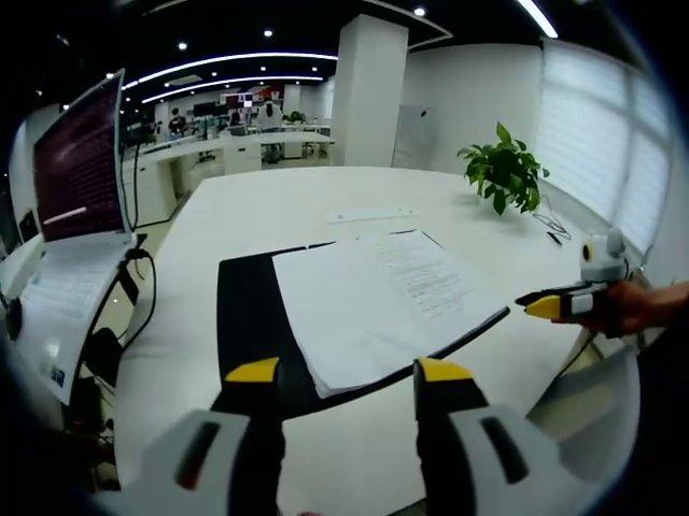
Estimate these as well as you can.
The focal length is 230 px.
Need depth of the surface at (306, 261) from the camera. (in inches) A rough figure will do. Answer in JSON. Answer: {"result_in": 17}
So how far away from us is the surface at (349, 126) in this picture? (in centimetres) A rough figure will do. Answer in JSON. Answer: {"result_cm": 249}
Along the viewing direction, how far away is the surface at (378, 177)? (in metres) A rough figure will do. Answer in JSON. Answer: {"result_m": 0.99}
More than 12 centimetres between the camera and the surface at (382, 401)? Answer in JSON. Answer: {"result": true}
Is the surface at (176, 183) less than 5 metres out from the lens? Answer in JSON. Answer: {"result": true}
